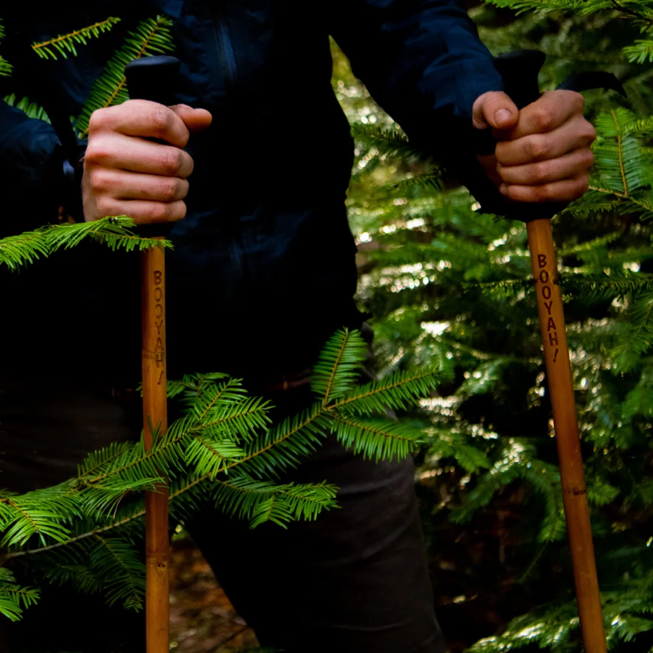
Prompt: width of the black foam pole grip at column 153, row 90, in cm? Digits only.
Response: 3.2

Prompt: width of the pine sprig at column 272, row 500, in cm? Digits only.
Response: 2.8

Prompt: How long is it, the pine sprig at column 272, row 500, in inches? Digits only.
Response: 3.6

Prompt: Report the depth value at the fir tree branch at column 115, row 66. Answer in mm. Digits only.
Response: 801

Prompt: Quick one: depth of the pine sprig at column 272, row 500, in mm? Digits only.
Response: 745

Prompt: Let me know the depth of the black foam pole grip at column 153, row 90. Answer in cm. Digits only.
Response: 71.3

